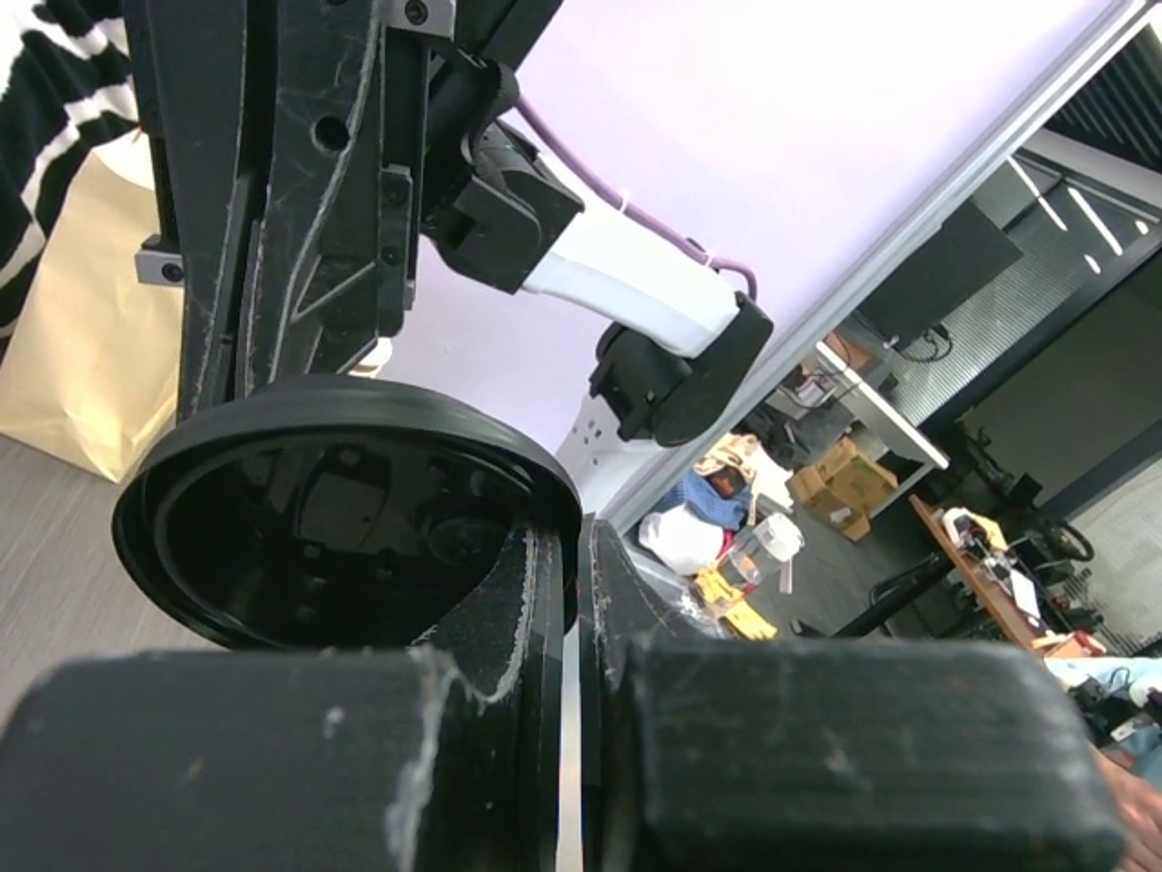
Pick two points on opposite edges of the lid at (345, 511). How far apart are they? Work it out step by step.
Actual size ≈ 8.7 cm
Edges: (115, 511), (580, 511)
Apparent size = 580 − 115 = 465 px
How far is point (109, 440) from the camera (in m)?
0.59
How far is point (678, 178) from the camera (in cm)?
80.6
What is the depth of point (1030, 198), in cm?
543.3
